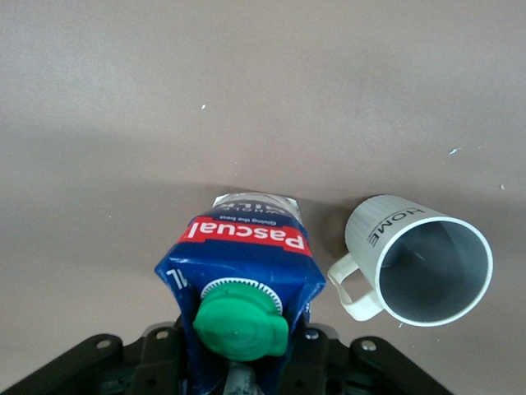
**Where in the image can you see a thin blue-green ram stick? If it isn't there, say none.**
none

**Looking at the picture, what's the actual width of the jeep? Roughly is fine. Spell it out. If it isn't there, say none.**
none

